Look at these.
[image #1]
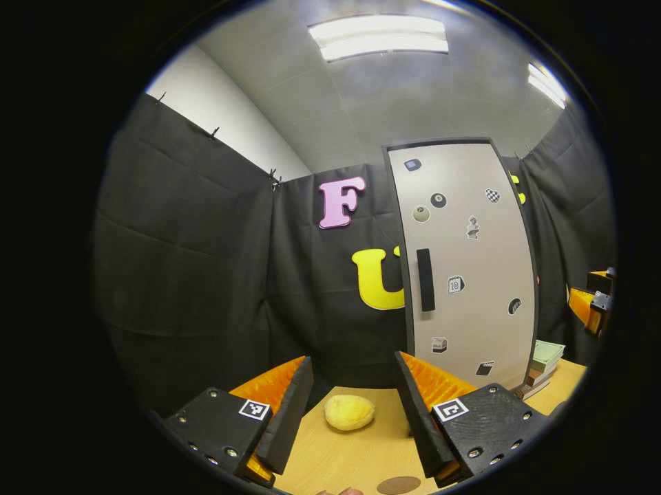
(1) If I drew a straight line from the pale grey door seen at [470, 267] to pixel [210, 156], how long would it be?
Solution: 142.6 cm
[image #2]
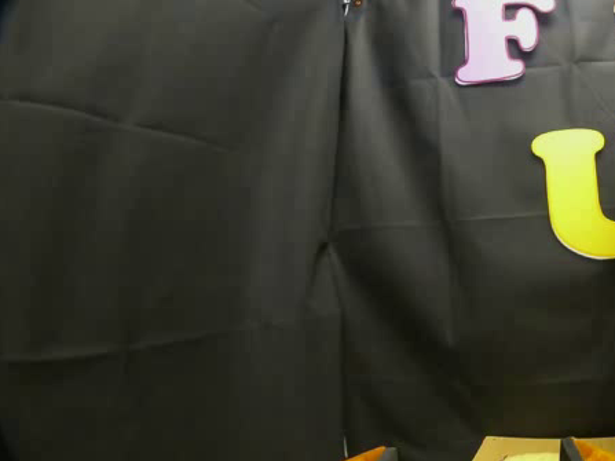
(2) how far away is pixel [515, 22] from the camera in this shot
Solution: 94.6 cm
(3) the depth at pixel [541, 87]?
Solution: 88.4 cm
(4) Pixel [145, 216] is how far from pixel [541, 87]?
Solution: 93.9 cm
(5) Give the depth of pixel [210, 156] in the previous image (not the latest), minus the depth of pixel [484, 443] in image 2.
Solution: 26.3 cm
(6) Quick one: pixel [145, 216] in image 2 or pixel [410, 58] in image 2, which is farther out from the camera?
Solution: Pixel [410, 58] in image 2
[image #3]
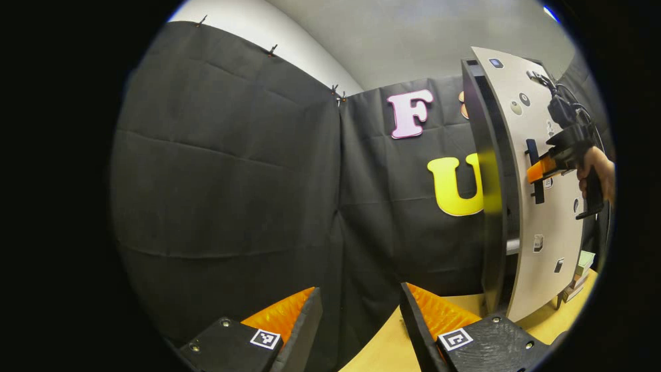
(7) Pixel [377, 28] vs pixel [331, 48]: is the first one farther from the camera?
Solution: Nope
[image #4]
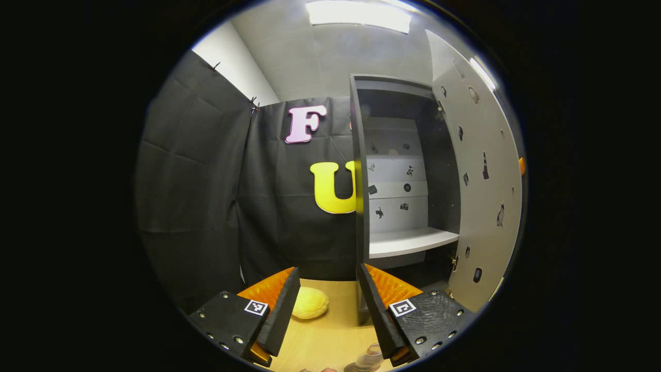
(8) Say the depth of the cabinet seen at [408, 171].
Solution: 71.9 cm
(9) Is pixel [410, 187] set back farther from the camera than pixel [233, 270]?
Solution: Nope
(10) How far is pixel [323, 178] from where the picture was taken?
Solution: 94.4 cm
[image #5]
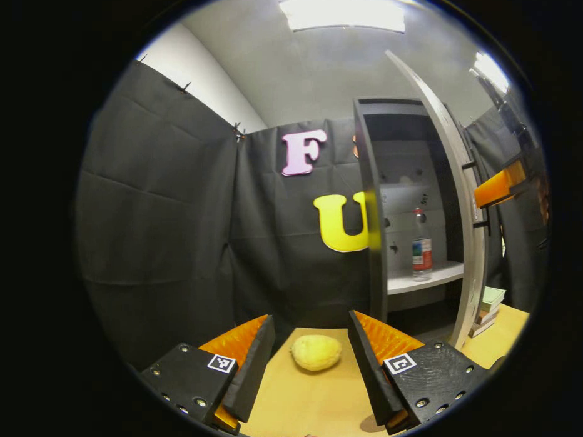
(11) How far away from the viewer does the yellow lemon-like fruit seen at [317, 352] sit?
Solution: 51.6 cm
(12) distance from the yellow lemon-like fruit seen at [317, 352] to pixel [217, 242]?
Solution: 84.8 cm
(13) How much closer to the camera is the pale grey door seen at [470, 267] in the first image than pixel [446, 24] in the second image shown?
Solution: 61.8 cm
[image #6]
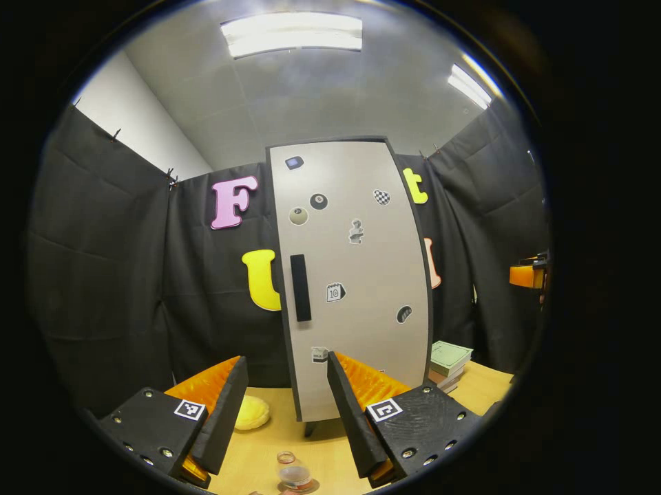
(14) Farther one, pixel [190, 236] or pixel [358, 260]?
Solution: Pixel [190, 236]
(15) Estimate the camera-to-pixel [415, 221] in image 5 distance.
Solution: 70.0 cm
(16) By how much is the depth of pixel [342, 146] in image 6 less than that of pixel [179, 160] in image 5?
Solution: 30.4 cm
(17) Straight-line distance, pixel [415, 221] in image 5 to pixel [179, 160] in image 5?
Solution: 121.1 cm
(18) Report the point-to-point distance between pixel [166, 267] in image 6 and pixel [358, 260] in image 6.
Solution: 109.8 cm
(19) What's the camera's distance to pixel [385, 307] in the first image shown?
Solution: 92.7 cm
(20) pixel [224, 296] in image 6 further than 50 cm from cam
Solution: Yep
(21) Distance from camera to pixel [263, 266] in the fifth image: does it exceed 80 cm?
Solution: Yep
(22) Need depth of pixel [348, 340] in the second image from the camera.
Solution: 110.4 cm
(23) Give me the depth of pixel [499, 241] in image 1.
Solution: 43.9 cm
